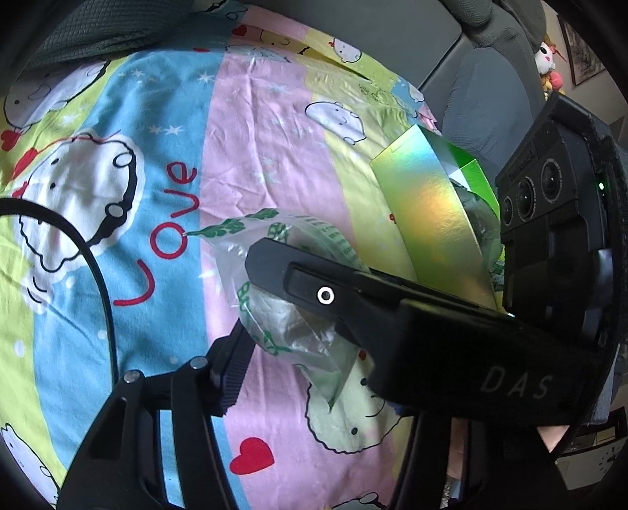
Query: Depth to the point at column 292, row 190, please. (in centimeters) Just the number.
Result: 18
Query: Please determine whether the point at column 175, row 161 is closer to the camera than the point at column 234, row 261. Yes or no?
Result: no
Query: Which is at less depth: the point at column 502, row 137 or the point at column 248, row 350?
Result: point at column 248, row 350
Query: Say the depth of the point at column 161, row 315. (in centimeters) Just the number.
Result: 11
